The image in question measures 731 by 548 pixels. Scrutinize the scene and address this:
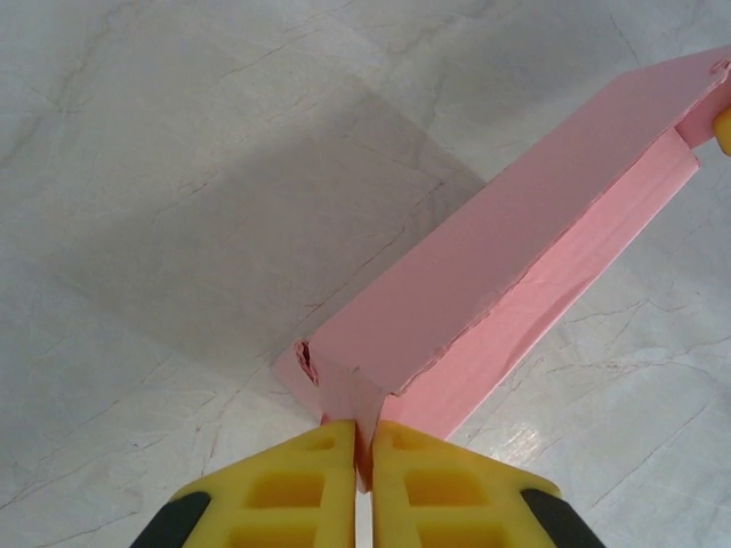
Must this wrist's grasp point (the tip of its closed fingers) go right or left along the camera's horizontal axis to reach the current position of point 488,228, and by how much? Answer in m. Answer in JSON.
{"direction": "right", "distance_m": 0.033}

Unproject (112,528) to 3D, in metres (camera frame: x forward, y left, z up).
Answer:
(0.178, 0.099, -0.102)

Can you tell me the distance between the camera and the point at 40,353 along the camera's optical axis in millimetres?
185

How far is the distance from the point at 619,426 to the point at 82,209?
293mm

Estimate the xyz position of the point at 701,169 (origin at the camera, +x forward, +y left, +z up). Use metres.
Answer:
(0.299, -0.231, 0.071)

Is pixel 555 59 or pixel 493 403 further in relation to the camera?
pixel 555 59

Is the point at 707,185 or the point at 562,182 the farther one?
the point at 707,185

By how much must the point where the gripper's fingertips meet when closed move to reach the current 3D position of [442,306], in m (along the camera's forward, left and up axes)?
(0.003, -0.017, 0.029)

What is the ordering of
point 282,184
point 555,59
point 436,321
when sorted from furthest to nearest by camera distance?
point 555,59
point 282,184
point 436,321

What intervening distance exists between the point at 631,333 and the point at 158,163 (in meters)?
0.27

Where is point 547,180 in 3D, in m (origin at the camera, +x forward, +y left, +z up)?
(0.124, -0.052, 0.026)

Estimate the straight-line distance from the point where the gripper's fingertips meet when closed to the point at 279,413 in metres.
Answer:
0.12

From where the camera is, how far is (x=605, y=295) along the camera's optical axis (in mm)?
259

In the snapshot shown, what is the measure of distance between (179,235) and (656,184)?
0.630ft

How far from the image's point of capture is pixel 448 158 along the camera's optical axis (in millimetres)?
252

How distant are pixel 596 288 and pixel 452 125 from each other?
0.13 metres

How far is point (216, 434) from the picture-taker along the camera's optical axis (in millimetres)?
194

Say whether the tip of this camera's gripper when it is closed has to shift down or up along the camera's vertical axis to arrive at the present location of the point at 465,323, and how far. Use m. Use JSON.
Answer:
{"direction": "up", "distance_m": 0.026}

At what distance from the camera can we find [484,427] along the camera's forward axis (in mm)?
225

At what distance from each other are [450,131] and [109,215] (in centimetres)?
18.3

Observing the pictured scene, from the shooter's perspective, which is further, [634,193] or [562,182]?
[634,193]

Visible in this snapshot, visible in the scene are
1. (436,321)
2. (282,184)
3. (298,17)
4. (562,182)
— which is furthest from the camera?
(298,17)

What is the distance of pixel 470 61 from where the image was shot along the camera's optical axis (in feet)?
0.89

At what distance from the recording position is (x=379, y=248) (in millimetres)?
231

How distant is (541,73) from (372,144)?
129 mm

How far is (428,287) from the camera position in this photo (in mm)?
106

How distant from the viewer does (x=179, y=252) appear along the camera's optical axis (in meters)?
0.21
